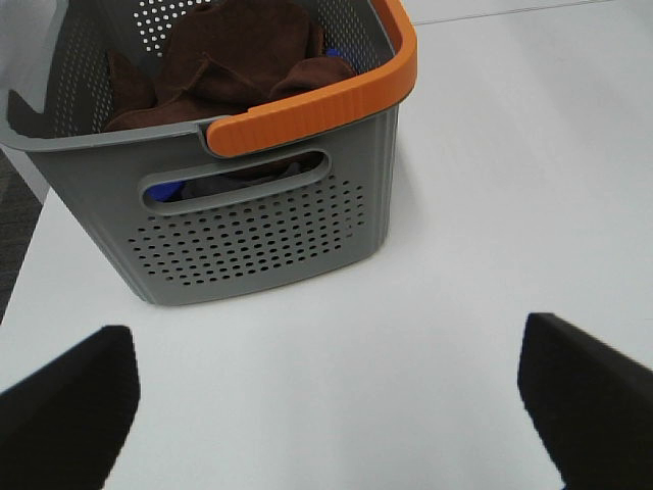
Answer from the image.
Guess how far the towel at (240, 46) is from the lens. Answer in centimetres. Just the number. 57
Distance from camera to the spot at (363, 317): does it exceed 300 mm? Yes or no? yes
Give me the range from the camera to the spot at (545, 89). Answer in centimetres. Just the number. 59
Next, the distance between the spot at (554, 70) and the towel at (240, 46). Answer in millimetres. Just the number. 374
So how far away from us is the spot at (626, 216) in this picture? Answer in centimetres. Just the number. 46
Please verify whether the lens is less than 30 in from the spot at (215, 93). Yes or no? yes
